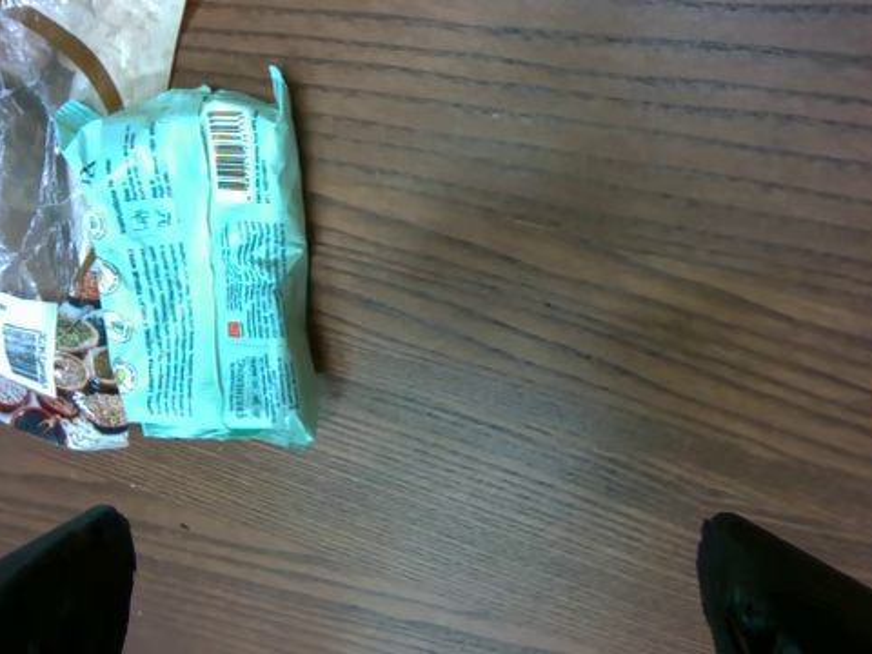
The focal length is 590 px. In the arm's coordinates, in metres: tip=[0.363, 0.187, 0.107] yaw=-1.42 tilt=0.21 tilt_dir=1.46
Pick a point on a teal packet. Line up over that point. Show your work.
Teal packet: pixel (198, 273)
Spot straight below the gripper: (501, 307)
Gap right in the picture ~ -0.101 m
Gap up in the picture ~ 0.010 m
Picture right, in the arm's axes = (cos(yaw), sin(yaw)) = (cos(-1.42), sin(-1.42)) = (0.150, -0.989)
Picture up, in the arm's axes = (-sin(yaw), cos(yaw)) = (0.989, 0.150)
Move = gap right * picture right + gap up * picture up = -0.101 * (0.150, -0.989) + 0.010 * (0.989, 0.150) = (-0.005, 0.101) m
Goal = tip + move = (0.363, 0.187) + (-0.005, 0.101) = (0.358, 0.288) m
Distance to move = sqrt((-0.005)**2 + 0.101**2) = 0.101 m
Lined up to begin with (within 0.02 m)? 0.101 >= 0.02, so no
